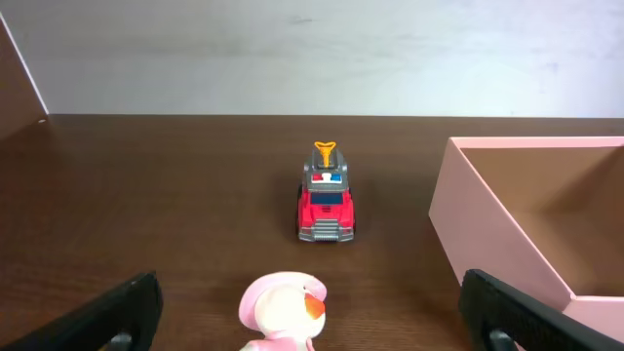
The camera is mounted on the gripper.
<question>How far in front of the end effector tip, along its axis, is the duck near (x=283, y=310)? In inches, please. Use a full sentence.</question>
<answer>Along the gripper's pointing direction, the duck near (x=283, y=310) lies ahead of the fingertips by 3.6 inches.</answer>
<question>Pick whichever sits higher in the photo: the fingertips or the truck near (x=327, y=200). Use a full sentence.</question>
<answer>In the photo, the truck near (x=327, y=200) appears higher than the fingertips.</answer>
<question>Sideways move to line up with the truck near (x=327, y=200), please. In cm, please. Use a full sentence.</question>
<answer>Lining my fingers up with the truck near (x=327, y=200) takes a sideways move of 1.4 centimetres to the right.</answer>
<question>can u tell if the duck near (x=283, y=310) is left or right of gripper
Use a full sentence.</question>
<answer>To reach the duck near (x=283, y=310), the hand has to go left.</answer>
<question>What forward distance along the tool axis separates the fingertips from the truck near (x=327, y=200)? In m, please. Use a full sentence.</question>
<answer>For the fingertips to be even with the truck near (x=327, y=200), the arm must advance 0.207 metres.</answer>
